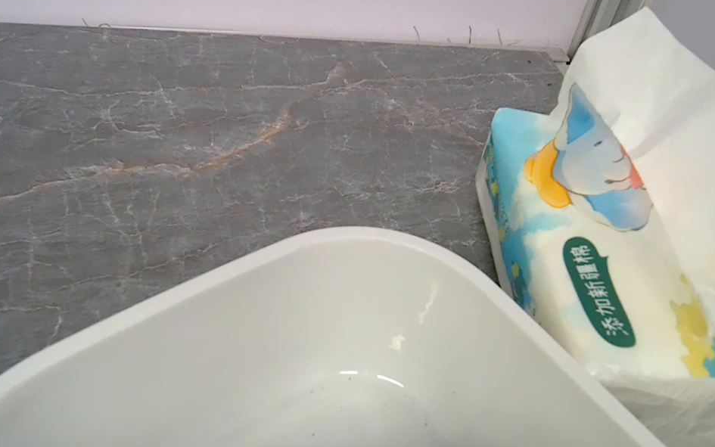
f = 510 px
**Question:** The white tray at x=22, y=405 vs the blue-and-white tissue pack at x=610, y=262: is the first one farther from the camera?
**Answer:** No

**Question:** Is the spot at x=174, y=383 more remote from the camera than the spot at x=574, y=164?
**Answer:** No

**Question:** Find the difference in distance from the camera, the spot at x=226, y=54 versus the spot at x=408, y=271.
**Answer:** Around 20.2 cm deeper.

